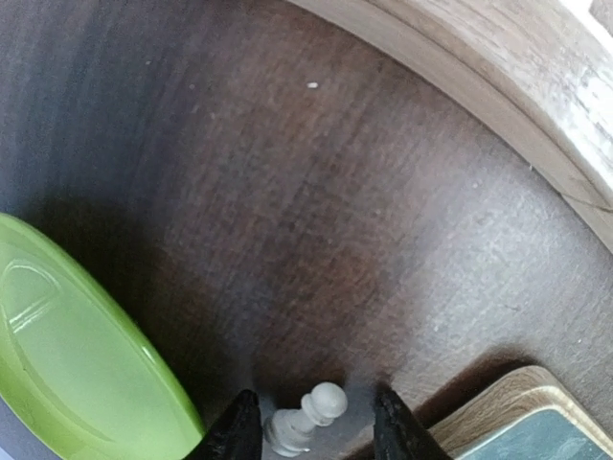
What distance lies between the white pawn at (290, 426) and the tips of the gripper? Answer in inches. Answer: approximately 0.4 inches
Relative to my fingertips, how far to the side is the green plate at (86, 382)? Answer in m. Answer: left by 0.096 meters
